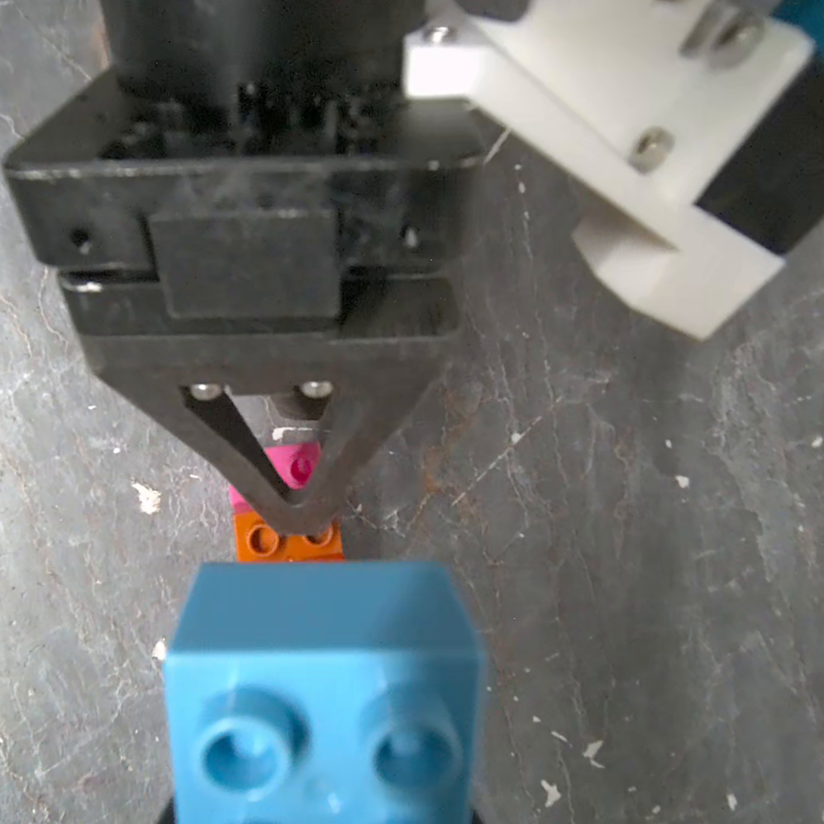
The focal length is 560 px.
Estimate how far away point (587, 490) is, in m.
0.226
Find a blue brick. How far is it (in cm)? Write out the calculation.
Location: (328, 659)
Edges: (171, 750), (477, 746)
Span in pixels = √((477 − 171)² + (750 − 746)²) = 306 px
True span ≈ 3.3 cm
Distance from the camera = focal length × true span ÷ span in pixels = 560 × 3.3 ÷ 306 = 6.0 cm
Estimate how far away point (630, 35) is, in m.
0.096
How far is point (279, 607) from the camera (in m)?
0.066
